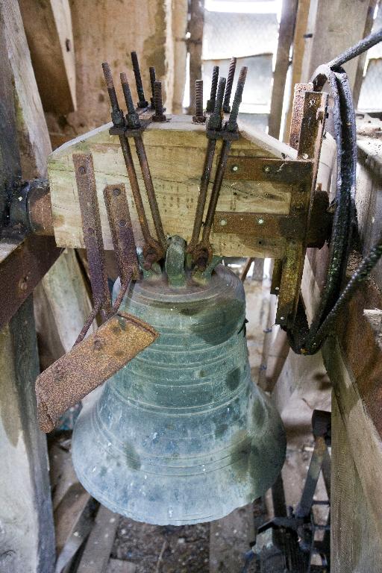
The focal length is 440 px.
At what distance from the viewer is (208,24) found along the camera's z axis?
7.89 feet

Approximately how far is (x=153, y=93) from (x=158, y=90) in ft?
0.11

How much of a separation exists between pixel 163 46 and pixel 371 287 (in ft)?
5.00

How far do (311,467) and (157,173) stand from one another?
4.01 feet

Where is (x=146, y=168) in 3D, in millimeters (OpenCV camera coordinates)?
(-94, -250, 931)

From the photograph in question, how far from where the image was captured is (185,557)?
2059 mm

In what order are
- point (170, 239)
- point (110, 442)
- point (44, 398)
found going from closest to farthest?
point (44, 398), point (170, 239), point (110, 442)

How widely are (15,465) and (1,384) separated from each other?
1.14 ft

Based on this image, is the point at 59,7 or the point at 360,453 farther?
the point at 59,7

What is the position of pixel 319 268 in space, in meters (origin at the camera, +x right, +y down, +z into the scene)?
(0.38, -0.05, 1.29)

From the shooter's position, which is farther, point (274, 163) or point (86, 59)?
point (86, 59)

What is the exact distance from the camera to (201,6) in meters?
2.15

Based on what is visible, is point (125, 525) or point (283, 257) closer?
point (283, 257)

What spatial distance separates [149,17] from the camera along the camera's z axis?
1844 millimetres

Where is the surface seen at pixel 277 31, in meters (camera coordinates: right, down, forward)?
(0.46, -1.36, 2.34)

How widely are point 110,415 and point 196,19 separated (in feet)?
6.31

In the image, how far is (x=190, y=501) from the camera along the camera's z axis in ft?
3.70

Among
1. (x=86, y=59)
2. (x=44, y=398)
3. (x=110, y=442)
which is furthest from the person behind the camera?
(x=86, y=59)

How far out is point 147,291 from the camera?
1.06 meters

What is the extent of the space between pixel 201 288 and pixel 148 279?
0.13 m

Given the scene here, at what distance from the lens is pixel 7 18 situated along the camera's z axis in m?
1.26

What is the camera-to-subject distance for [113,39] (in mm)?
1875

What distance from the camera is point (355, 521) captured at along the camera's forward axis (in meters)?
1.02
